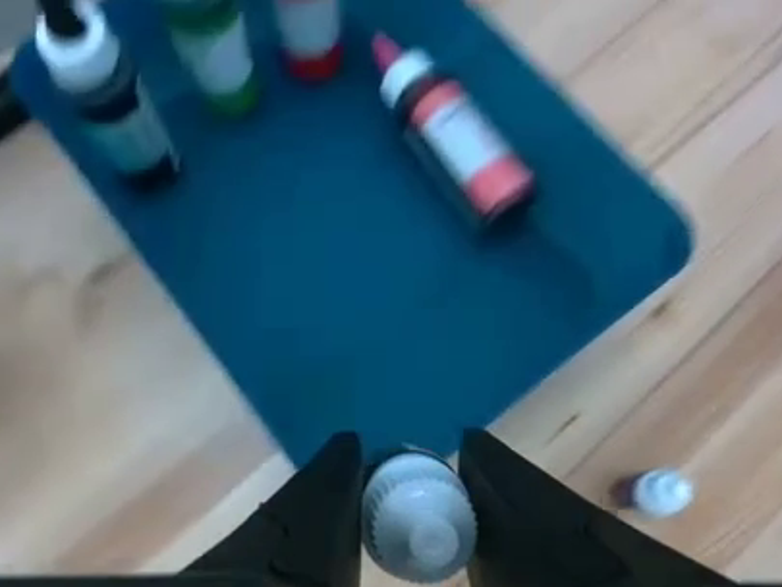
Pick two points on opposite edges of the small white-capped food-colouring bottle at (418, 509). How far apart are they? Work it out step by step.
Physical size ≈ 1.9 cm
Edges: (418, 450), (418, 582)
Apparent size = 582 − 450 = 132 px
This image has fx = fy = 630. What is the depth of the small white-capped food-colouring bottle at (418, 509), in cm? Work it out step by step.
Depth = focal length × physical size / apparent size = 630 × 1.9 / 132 = 9.1 cm
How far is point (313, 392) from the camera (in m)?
0.301
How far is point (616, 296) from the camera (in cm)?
28.7
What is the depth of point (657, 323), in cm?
31.2
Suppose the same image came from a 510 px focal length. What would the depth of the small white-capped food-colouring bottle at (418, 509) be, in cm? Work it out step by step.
Depth = focal length × physical size / apparent size = 510 × 1.9 / 132 = 7.3 cm
